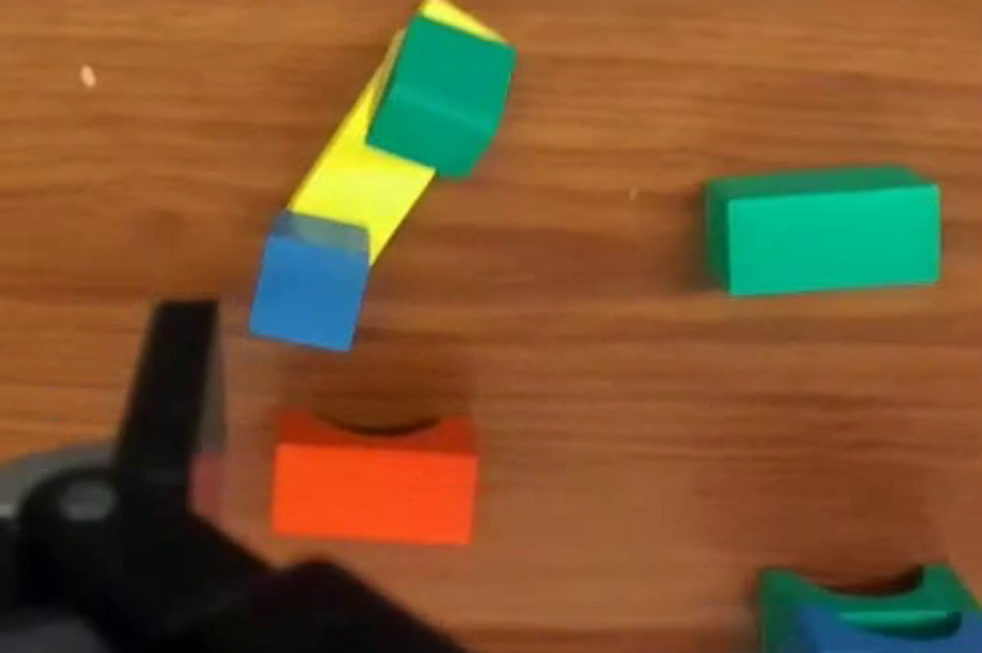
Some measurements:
Operator: With an aperture of 20 millimetres, is the gripper too narrow for the plain green block at <820, 230>? Reply YES or NO.
Robot: YES
Operator: To place the plain green block at <820, 230> at the orange block at <363, 487>, which direction across the image would it travel, left or right?
Robot: left
Operator: Considering only the vertical axis of the image, is the plain green block at <820, 230> down or up from the orange block at <363, 487>?
Robot: up
